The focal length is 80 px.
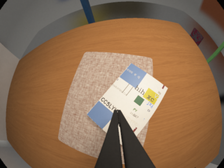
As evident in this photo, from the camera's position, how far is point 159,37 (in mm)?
321

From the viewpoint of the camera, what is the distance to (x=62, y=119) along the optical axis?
0.776ft

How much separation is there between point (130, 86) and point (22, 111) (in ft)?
1.972

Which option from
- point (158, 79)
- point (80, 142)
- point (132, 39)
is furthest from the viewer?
point (132, 39)

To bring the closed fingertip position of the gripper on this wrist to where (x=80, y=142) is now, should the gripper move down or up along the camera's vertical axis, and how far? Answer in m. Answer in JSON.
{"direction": "down", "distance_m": 0.136}

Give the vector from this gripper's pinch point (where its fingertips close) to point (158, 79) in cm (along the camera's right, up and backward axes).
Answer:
(14.8, 6.4, -11.0)

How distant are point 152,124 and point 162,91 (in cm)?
9.8

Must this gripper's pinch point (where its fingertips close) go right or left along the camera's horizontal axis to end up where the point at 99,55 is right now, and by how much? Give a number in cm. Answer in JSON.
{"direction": "left", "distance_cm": 5.6}

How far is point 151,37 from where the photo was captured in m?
0.324

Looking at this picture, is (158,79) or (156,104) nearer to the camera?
(156,104)

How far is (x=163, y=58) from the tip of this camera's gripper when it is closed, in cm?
27.7

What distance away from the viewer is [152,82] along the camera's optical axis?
22.7 centimetres

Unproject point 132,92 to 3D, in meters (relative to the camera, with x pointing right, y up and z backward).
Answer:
(0.057, -0.025, -0.225)

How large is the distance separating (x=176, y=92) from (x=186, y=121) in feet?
0.361

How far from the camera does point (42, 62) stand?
36.9 cm

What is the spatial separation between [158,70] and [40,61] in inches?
24.80

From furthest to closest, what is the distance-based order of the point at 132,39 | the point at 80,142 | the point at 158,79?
the point at 132,39, the point at 158,79, the point at 80,142

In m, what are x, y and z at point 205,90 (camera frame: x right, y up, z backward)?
(0.403, -0.026, -0.197)

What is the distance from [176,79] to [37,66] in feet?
2.380

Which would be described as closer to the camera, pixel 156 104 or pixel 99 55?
pixel 156 104

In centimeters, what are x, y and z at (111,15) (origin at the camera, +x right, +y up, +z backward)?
(-0.6, 200.4, -186.6)

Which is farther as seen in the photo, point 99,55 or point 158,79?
point 99,55

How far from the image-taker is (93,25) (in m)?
0.423

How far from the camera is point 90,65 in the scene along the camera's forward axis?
0.299 m

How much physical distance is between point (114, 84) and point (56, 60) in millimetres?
327

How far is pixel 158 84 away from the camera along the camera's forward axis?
8.78 inches

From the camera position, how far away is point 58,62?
0.339 metres
